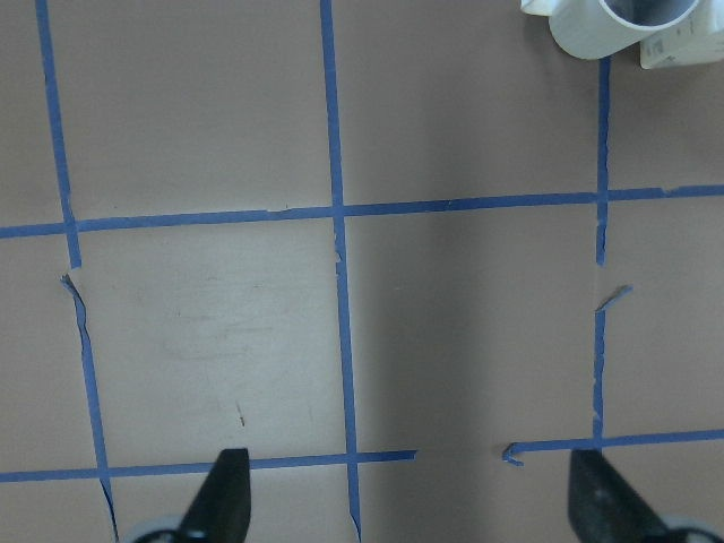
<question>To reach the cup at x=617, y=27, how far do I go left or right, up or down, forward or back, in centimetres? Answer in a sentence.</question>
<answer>Move the gripper 16.9 cm to the right, 21.0 cm up and 23.6 cm forward.</answer>
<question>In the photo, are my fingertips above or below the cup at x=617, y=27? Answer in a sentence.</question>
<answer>The fingertips appear below the cup at x=617, y=27 in the photo.</answer>
